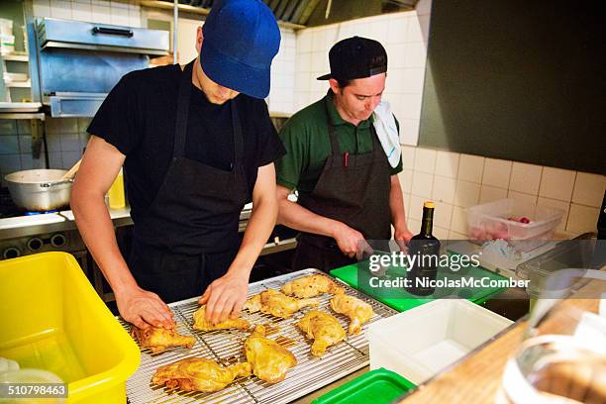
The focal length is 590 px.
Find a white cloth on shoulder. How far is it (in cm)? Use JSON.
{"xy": [387, 132], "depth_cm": 226.2}
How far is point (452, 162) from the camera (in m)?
2.946
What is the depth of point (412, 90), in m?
3.153
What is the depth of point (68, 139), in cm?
330.6
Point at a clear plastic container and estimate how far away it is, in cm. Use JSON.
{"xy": [431, 337], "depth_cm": 141.9}
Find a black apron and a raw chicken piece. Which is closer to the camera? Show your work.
Black apron: pixel (190, 216), depth ≈ 178.1 cm
Raw chicken piece: pixel (198, 374), depth ≈ 126.8 cm
Compare the depths: 126.8 < 178.1
Closer to the camera: raw chicken piece
